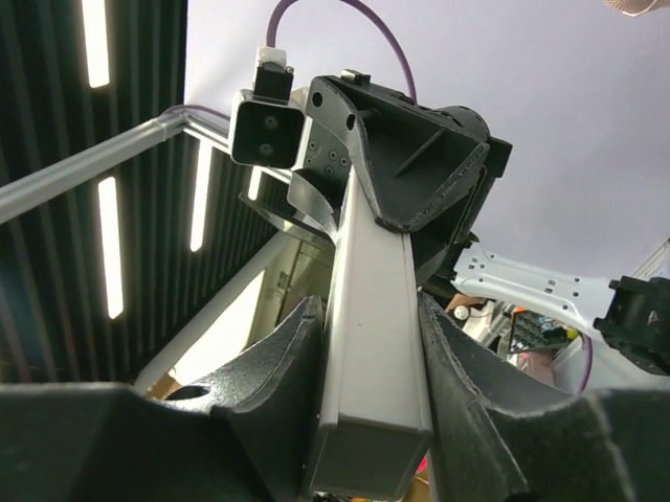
depth to the remote seen at (375, 315): 0.12m
depth at the surface at (171, 173): 3.31m
depth at the surface at (237, 150): 0.29m
the surface at (651, 84) depth from viewpoint: 0.59m
which farther the surface at (25, 124) or the surface at (116, 325): the surface at (116, 325)
